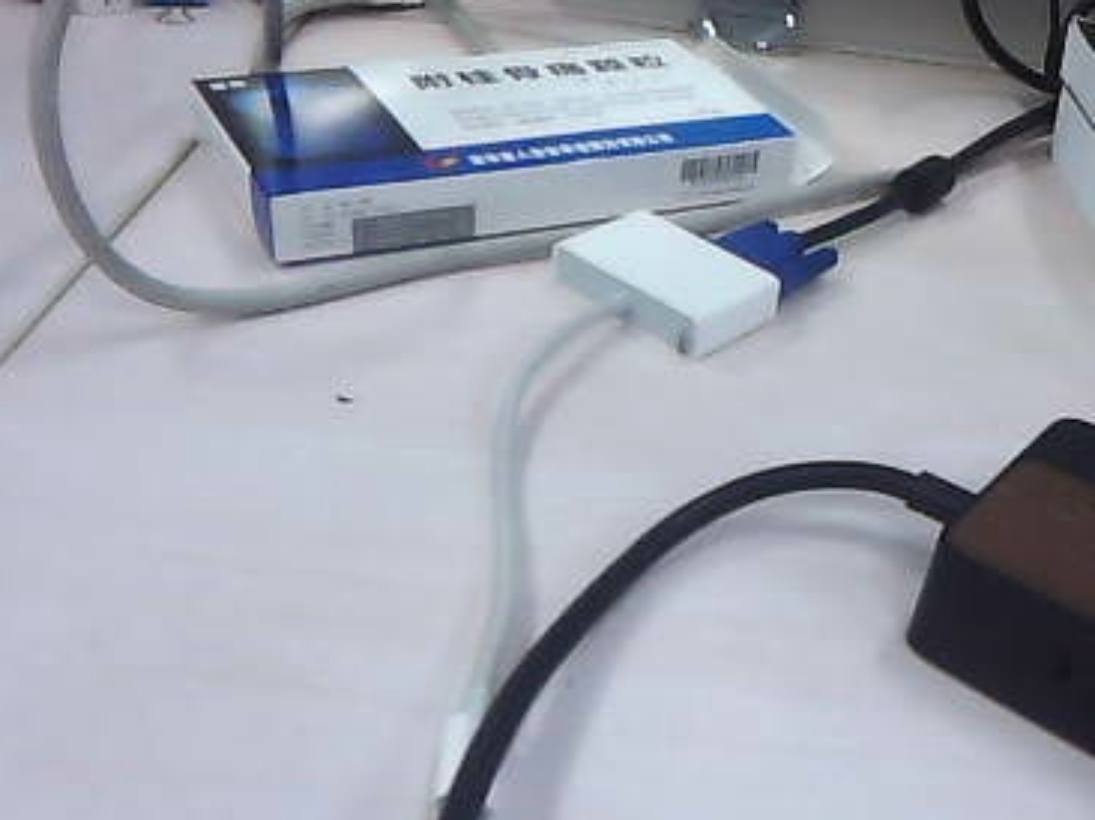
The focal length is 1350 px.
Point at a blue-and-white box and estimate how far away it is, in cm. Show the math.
Location: (381, 157)
Opposite edges: (246, 171), (773, 116)
Size in pixels = √((773 − 246)² + (171 − 116)²) = 530 px
True size ≈ 18.5 cm
Distance = focal length × true size ÷ size in pixels = 1350 × 18.5 ÷ 530 = 47.1 cm
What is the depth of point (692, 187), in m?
0.470
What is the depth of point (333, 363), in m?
0.376
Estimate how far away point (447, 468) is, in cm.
34.4
